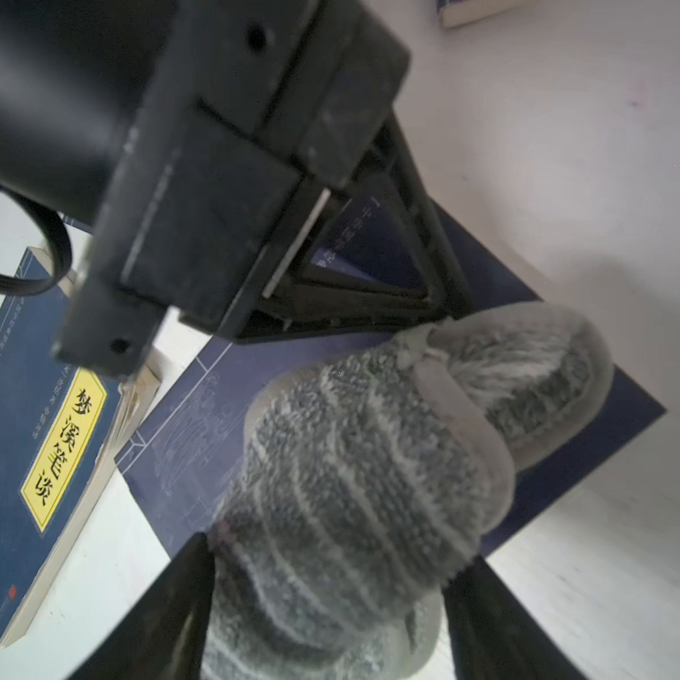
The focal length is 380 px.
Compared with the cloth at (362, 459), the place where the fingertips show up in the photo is lower.
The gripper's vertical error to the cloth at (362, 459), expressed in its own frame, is 3 cm up.
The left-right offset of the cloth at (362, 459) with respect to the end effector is 1 cm to the right.
